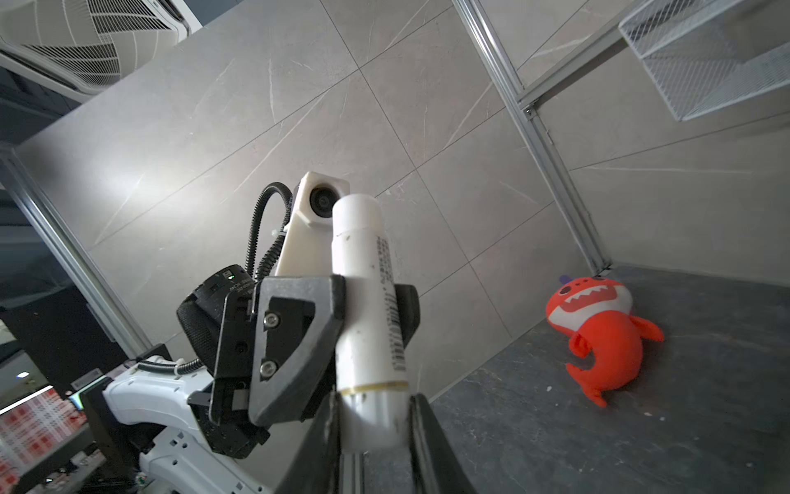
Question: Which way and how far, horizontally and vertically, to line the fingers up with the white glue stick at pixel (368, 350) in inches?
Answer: left: 0.1 inches, up: 0.7 inches

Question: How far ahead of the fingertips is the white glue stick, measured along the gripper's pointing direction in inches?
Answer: 0.2 inches

